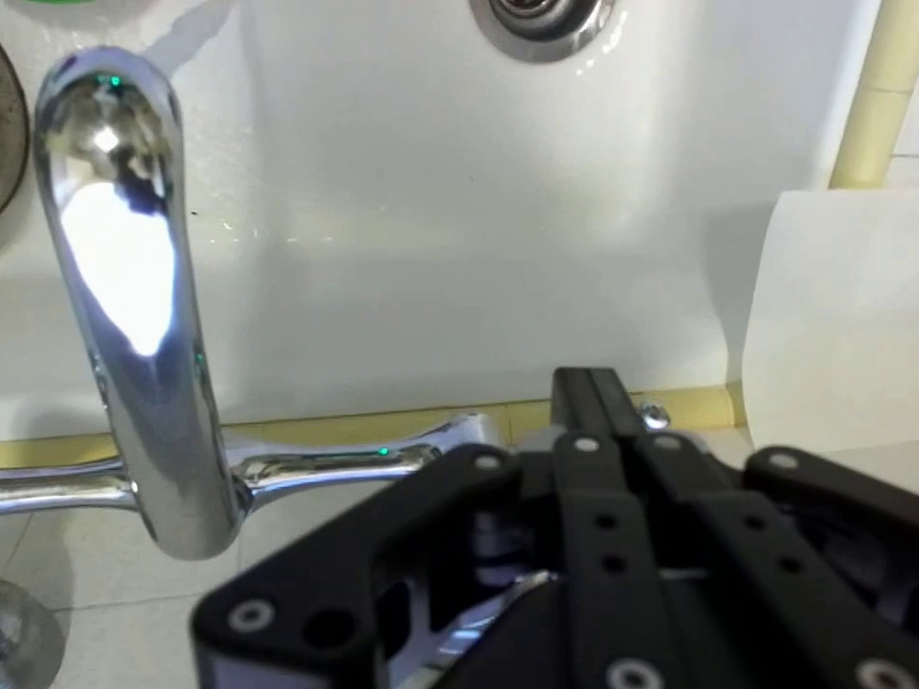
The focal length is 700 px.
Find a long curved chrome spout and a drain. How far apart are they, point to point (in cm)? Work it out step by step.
Long curved chrome spout: at (109, 140), depth ≈ 14.7 cm
Drain: at (539, 30), depth ≈ 50.7 cm
Gap in the image plane ≈ 22.9 cm
Depth gap = 50.7 - 14.7 = 36.0 cm
Straight-line distance = sqrt(gap in the image plane^2 + depth gap^2) = sqrt(22.9^2 + 36.0^2) = 42.7 cm
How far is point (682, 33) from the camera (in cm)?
51.7
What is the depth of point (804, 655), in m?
0.07
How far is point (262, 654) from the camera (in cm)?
8.1
